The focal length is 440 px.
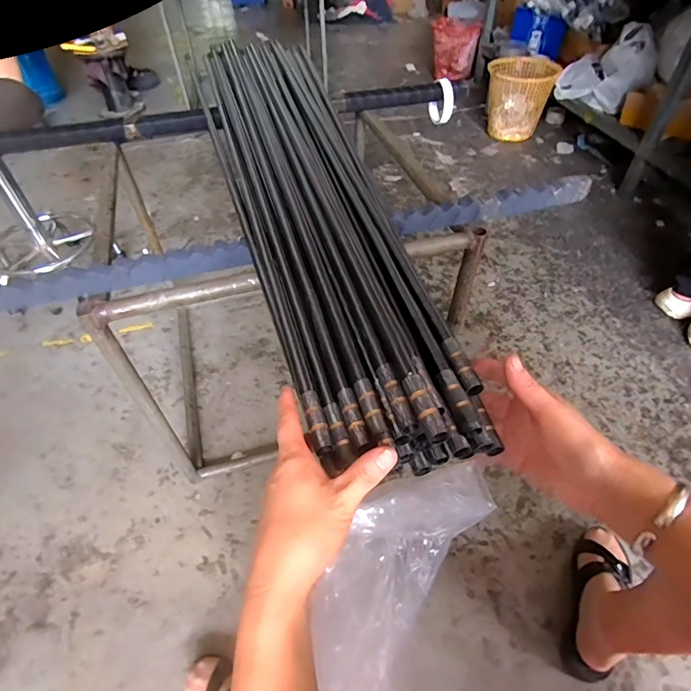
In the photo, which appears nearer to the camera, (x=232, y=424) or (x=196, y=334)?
(x=232, y=424)

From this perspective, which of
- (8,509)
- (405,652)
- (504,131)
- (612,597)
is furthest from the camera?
(504,131)

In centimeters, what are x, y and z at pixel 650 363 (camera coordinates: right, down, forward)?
(73.4, 4.3, 105.5)

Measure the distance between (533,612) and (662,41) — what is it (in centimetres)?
189.3

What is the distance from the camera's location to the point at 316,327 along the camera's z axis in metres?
0.421

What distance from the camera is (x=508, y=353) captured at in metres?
1.105

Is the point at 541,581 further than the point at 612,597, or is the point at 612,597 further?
the point at 541,581

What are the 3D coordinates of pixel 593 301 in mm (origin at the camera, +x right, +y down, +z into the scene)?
(680, -121, 1201)

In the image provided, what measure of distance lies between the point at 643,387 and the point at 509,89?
4.208 ft

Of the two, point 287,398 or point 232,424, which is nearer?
point 287,398

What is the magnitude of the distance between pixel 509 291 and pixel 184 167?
1.285 meters

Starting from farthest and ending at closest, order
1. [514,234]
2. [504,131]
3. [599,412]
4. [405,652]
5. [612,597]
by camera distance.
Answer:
[504,131]
[514,234]
[599,412]
[405,652]
[612,597]

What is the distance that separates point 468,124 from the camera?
201.1 centimetres

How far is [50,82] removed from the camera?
6.911 feet

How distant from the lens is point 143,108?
2111 millimetres

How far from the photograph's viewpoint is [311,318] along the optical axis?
0.429 meters

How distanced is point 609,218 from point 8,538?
5.988ft

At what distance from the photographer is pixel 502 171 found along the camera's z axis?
5.503ft

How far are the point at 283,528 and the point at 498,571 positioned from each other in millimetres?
648

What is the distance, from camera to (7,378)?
1.059m

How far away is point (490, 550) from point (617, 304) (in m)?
0.796

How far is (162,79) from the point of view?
2401mm

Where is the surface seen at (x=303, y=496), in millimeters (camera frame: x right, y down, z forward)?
(-28, 101, 292)
